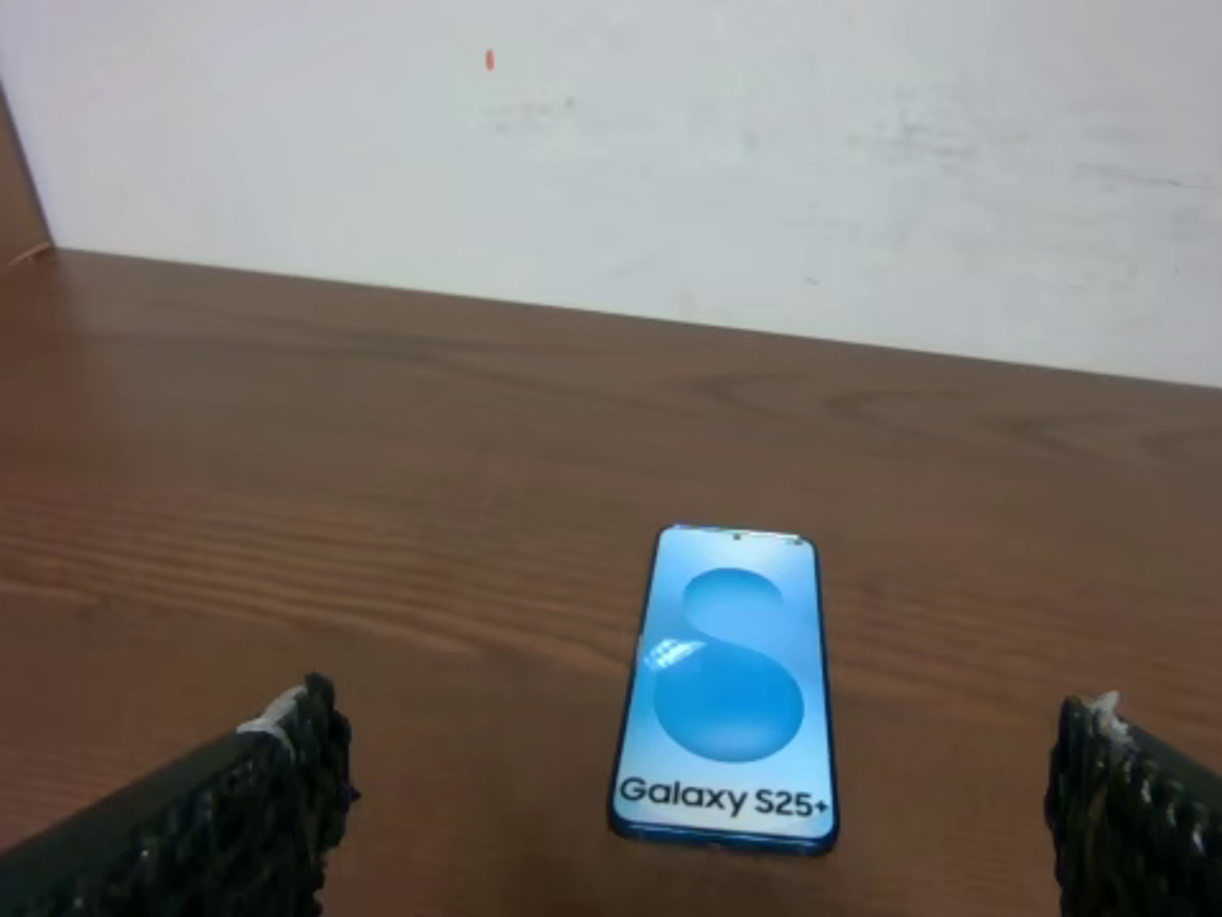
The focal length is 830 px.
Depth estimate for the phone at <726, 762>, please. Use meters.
Approx. 0.281 m.
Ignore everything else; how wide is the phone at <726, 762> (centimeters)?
Approx. 7.3 cm.
